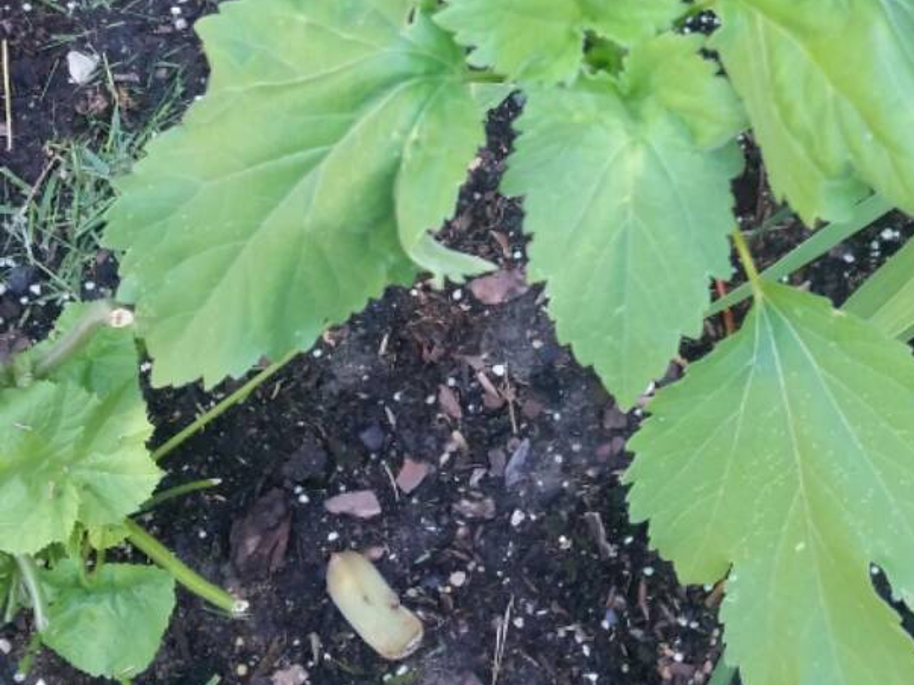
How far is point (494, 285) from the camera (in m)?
0.672
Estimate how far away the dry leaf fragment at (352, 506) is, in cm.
65.5
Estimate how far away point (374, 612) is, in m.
0.643
